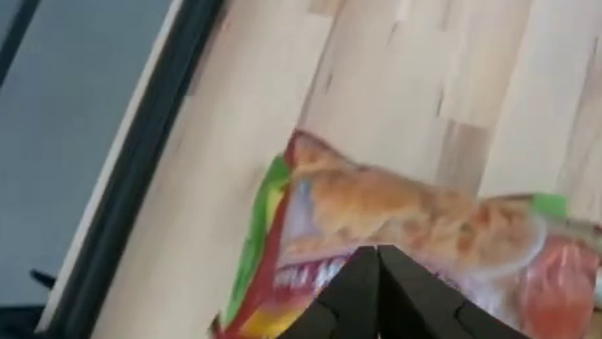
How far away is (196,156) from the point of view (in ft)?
1.078

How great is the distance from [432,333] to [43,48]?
1.943 m

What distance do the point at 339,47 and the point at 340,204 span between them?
0.190 meters

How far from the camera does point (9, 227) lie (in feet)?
4.991

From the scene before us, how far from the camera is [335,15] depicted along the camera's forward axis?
1.064ft

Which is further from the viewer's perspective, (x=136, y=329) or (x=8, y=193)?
(x=8, y=193)

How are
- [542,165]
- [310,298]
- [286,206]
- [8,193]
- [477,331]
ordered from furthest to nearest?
[8,193] → [542,165] → [286,206] → [310,298] → [477,331]

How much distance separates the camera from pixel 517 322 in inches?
4.95

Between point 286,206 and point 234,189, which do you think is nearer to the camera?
point 286,206

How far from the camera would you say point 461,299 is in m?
0.072

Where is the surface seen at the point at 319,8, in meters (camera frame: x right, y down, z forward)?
(0.015, -0.121, 0.330)

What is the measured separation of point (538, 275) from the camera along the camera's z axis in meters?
0.130

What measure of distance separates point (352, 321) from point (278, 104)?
10.41 inches

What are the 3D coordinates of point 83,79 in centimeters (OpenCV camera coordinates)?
(-75.5, -31.3, 159.0)

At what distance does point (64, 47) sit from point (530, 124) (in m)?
1.762

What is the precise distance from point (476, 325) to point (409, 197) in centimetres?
9.5

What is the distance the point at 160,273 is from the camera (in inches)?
12.30

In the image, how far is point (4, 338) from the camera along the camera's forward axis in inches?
11.59

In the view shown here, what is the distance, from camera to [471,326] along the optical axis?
6.2 cm

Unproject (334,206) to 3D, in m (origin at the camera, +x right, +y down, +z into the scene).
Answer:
(0.012, 0.014, 0.155)

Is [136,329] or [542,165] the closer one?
[542,165]

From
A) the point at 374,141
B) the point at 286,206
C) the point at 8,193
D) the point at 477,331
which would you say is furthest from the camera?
the point at 8,193

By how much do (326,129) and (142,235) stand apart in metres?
0.155
